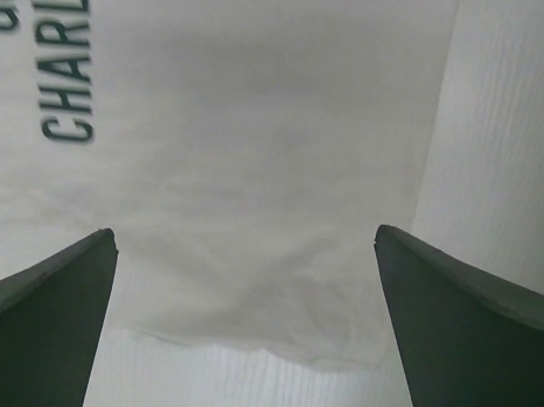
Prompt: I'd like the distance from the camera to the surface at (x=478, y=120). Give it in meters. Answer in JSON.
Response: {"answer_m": 0.236}

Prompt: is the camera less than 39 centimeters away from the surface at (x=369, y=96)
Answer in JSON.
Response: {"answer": true}

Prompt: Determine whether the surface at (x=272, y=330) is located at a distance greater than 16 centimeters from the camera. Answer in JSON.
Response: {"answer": true}

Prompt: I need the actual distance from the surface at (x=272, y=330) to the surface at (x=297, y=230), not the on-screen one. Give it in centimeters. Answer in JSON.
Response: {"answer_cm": 7.0}

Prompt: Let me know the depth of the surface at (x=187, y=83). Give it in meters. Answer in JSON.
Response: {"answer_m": 0.230}

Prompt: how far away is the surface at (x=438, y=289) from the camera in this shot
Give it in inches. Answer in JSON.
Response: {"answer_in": 4.1}

